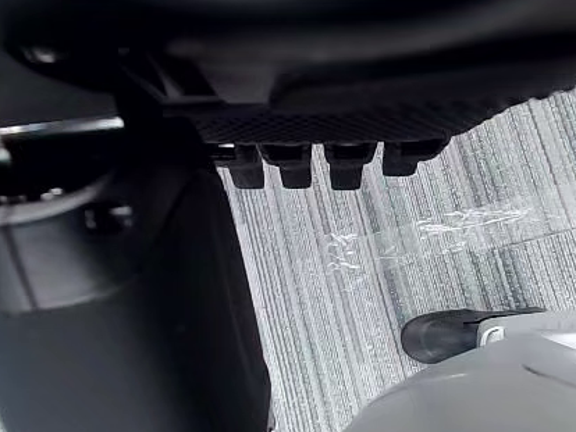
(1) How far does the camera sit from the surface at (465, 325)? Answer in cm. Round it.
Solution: Depth: 56 cm.
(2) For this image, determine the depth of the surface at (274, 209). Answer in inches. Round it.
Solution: The surface at (274, 209) sits about 27 in away.
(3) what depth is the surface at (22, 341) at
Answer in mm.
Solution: Maybe 46 mm.
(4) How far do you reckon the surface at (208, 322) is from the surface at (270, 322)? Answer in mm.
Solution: Roughly 617 mm.
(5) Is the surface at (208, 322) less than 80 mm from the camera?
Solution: yes
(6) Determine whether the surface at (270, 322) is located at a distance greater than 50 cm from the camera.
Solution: yes
